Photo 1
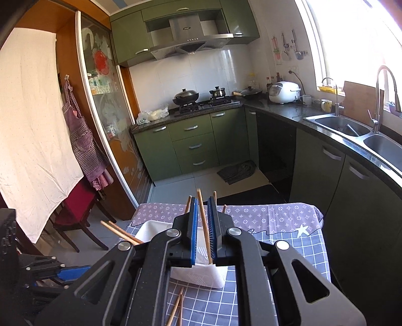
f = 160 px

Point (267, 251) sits 66 mm from the camera.
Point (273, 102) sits 1305 mm from the camera.
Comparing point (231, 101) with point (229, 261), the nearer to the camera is point (229, 261).
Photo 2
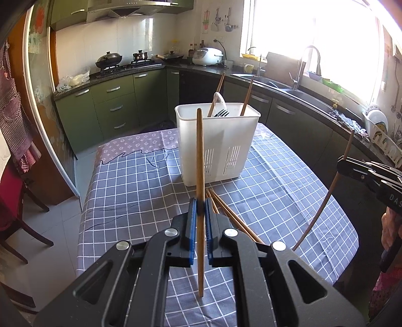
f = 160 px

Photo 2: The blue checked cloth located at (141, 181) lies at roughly 333 mm from the camera.
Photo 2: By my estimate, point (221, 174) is 326 mm from the camera.
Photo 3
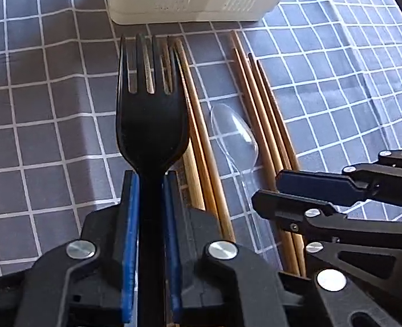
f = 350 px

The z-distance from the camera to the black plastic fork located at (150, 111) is 125 mm.
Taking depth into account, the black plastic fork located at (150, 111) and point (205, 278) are 67 mm apart.
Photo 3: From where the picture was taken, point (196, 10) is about 237 mm away.
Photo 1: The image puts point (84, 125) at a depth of 919 mm.
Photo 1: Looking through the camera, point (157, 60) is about 1674 mm away.
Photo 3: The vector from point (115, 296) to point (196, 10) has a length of 216 mm.
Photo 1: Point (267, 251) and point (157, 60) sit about 2259 mm from each other.
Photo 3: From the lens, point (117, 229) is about 92 mm away.
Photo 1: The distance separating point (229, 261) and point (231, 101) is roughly 1822 mm.
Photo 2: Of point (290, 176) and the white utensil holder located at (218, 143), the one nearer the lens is the white utensil holder located at (218, 143).
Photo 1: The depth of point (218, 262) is 65 mm.
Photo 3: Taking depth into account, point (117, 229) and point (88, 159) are 124 mm apart.
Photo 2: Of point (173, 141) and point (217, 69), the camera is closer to point (173, 141).
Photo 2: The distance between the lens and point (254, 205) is 298 mm.
